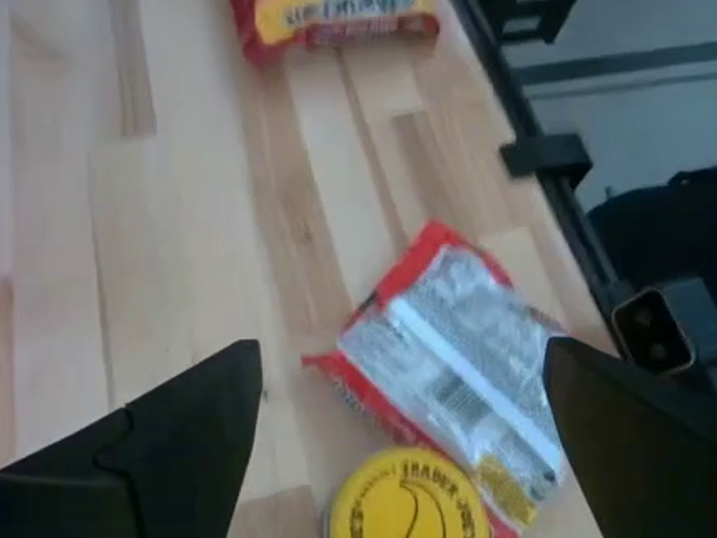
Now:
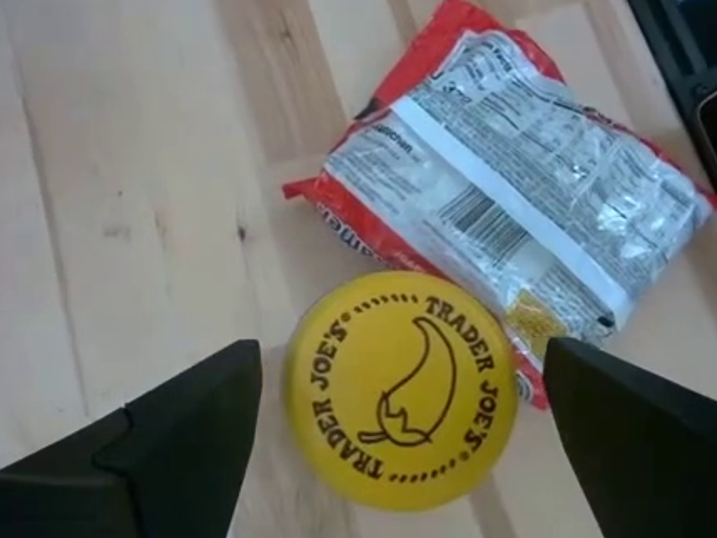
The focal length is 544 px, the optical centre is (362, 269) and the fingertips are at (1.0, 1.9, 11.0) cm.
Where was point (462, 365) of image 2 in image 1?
[448, 511]
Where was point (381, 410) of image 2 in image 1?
out of view
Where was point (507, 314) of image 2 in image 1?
[473, 470]
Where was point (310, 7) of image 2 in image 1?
[326, 219]
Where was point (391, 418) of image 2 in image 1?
out of view
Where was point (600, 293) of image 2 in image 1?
[544, 455]
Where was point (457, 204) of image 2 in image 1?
[436, 382]
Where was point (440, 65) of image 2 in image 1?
[424, 272]
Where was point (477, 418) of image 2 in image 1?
out of view
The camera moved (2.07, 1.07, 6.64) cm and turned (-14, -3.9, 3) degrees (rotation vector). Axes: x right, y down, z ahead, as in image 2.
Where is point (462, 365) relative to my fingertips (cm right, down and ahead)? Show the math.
In image 1: (448, 511)
Lens distortion: small, but there's too little parallax to triangulate reliably
Estimated depth ≈ 10.9 cm
Right of the camera = (x - centre x) · depth / focal length = (462 - 362) · 10.9 / 544 = 2.0 cm
Down from the camera = (y - centre y) · depth / focal length = (365 - 269) · 10.9 / 544 = 1.9 cm
From the fingertips = (right, down, depth) - fingertips = (2.0, 1.9, 10.9) - (1.0, 1.9, 11.0) = (1.0, 0.0, -0.1) cm
Between the fingers? yes
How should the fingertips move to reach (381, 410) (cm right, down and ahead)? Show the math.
In image 1: out of view, so can't triangulate
Estimated depth ≈ 10.7 cm
Right of the camera = (x - centre x) · depth / focal length = (381 - 362) · 10.7 / 544 = 0.4 cm
Down from the camera = (y - centre y) · depth / focal length = (410 - 269) · 10.7 / 544 = 2.8 cm
From the fingertips = (right, down, depth) - fingertips = (0.4, 2.8, 10.7) - (1.0, 1.9, 11.0) = (-0.6, 0.9, -0.3) cm
Between the fingers? yes
